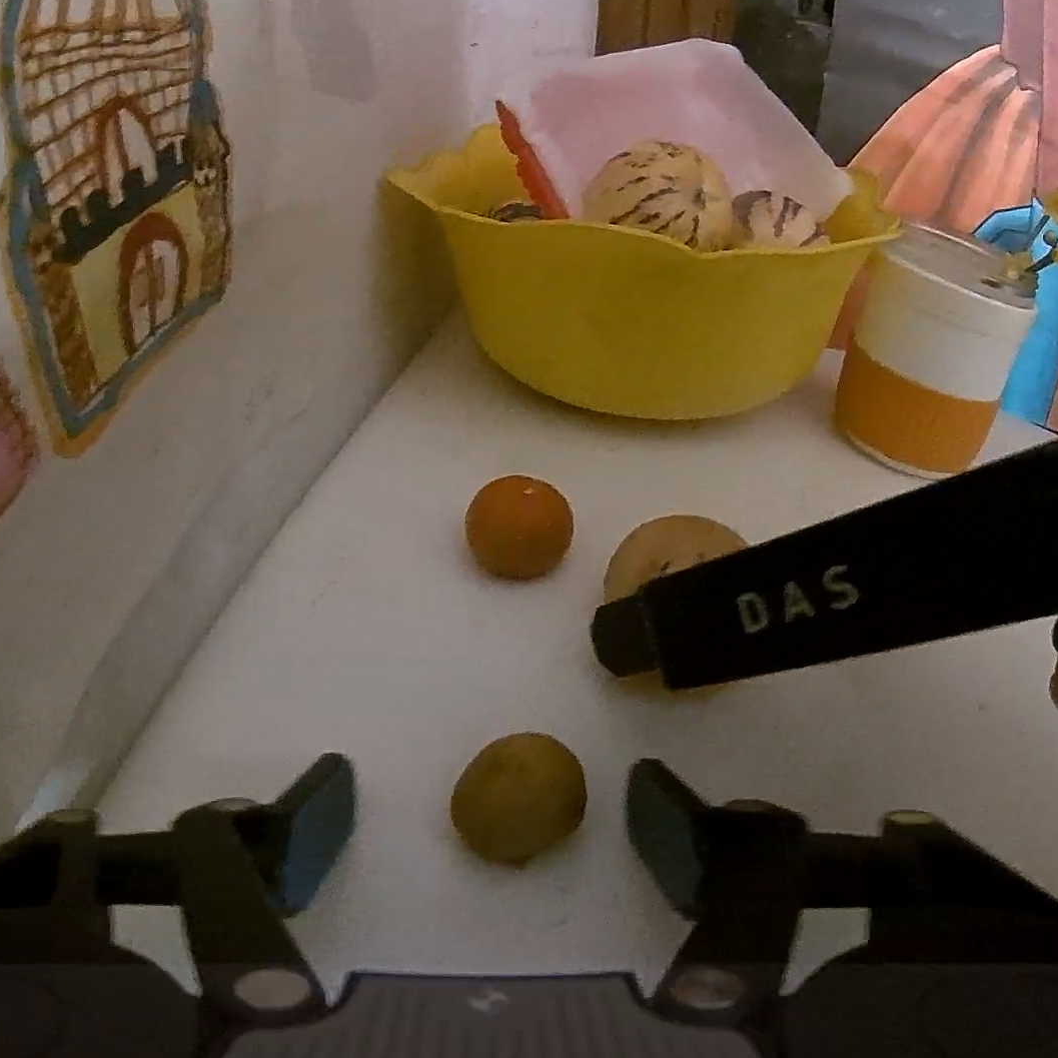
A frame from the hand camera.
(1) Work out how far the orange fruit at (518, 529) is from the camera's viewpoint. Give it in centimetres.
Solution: It's 21.5 centimetres away.
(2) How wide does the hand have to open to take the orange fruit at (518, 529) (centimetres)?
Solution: The orange fruit at (518, 529): about 3.3 centimetres.
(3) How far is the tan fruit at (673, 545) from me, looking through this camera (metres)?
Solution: I'd estimate 0.186 metres.
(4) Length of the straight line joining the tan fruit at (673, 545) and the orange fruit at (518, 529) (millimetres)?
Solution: roughly 49 millimetres
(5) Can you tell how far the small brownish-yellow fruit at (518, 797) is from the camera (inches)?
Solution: It's roughly 5.7 inches from the lens.
